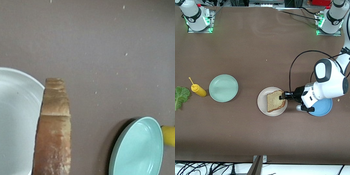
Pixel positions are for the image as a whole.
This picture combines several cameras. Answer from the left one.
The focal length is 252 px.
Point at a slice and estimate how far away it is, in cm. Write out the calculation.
Pixel: (51, 145)
Edge pixels: (35, 143), (70, 146)
Span in the image = sqrt((70 - 35)**2 + (146 - 143)**2) = 35 px
True span ~ 1.7 cm
Depth = focal length * true span / span in the image = 252 * 1.7 / 35 = 12.2 cm
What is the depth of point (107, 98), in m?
0.48
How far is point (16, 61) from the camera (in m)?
0.33
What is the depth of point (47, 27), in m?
0.36
